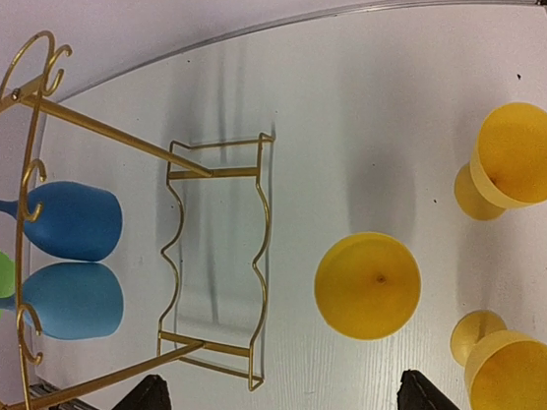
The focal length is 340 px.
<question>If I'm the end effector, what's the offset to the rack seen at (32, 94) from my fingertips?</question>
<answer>left by 17.9 cm, up by 8.9 cm, forward by 14.8 cm</answer>
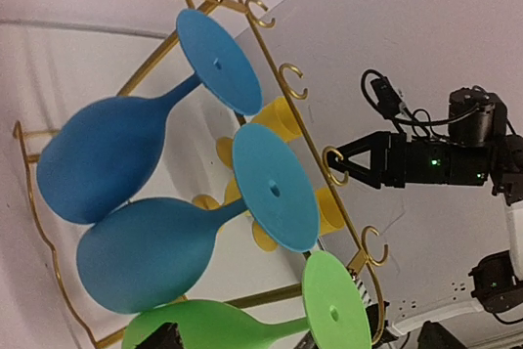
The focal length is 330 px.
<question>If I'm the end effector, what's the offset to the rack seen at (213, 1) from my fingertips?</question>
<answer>left by 7.1 cm, up by 11.0 cm, forward by 20.4 cm</answer>
